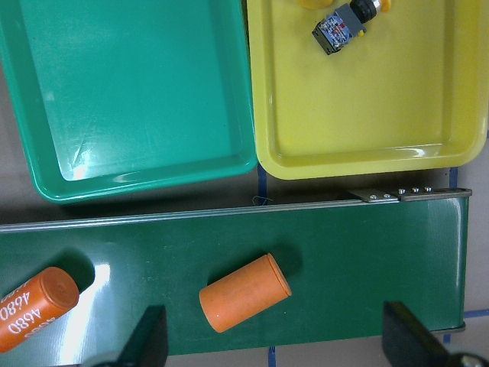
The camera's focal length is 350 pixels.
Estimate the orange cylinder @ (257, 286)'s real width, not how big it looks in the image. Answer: About 5 cm, judging by the image.
